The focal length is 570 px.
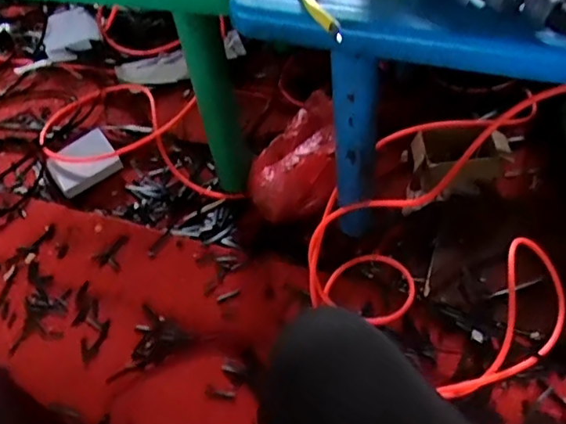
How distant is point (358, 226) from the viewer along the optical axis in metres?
0.954

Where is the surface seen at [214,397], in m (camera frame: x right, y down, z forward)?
(-0.101, 0.270, 0.845)

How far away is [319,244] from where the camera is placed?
3.034 feet

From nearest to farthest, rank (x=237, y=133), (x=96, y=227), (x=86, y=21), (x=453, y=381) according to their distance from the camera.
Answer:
(x=453, y=381)
(x=237, y=133)
(x=96, y=227)
(x=86, y=21)

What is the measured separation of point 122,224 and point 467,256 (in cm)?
61.3

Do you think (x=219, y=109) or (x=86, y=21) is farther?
(x=86, y=21)

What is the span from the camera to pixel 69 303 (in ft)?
3.146

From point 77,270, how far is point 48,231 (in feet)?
0.334

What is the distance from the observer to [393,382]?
43.6 cm

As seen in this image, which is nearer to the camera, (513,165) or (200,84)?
(200,84)

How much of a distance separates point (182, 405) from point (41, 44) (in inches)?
38.41

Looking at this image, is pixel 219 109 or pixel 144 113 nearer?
pixel 219 109

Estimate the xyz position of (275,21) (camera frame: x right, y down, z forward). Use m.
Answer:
(-0.008, -0.190, 0.567)

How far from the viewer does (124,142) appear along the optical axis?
3.811 feet

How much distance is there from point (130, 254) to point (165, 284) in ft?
0.309

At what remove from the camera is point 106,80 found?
4.221 feet

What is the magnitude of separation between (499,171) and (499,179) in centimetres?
1.8

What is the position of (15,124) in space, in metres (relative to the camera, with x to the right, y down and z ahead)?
(-0.583, -0.190, 1.242)

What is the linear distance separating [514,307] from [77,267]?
0.729m

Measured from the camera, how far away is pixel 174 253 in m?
1.012

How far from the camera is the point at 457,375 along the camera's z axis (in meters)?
0.850

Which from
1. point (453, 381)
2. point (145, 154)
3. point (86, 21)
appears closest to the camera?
point (453, 381)

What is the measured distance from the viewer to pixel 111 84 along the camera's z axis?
127.2 cm
